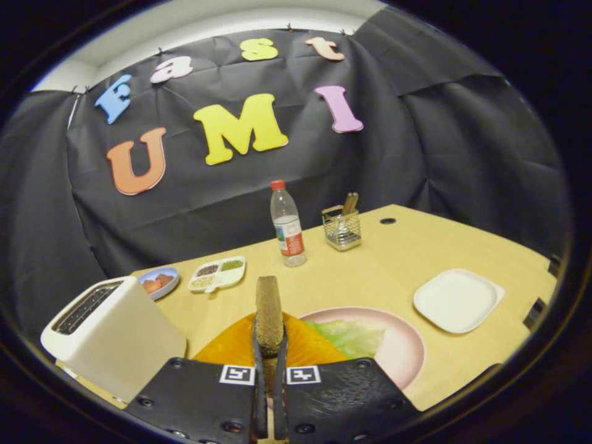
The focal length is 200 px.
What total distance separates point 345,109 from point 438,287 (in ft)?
3.03

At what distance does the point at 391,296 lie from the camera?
0.29 metres

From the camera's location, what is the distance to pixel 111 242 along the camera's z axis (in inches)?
23.61

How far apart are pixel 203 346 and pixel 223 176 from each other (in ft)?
2.31

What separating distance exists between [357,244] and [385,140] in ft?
2.31

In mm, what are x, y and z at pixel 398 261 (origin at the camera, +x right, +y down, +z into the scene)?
(232, 98, 395)

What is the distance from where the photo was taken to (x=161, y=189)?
0.68m

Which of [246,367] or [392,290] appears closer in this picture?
[246,367]

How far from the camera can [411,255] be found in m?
0.40

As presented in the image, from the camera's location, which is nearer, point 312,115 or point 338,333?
point 338,333

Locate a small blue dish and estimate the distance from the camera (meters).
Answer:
(159, 282), 0.444 meters

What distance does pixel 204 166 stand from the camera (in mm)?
727

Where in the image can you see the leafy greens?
(353,335)

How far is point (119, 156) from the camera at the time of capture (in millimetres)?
576

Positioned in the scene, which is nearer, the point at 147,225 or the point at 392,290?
the point at 392,290

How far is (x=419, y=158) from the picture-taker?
87.2 centimetres

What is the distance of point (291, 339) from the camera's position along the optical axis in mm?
93

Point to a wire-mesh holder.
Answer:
(341, 228)

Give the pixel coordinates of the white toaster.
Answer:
(115, 333)

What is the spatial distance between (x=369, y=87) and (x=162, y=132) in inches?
42.21

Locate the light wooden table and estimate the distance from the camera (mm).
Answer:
(395,259), 406 mm

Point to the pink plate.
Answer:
(407, 351)

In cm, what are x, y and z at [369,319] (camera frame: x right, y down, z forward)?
(10.5, 15.4, 23.0)
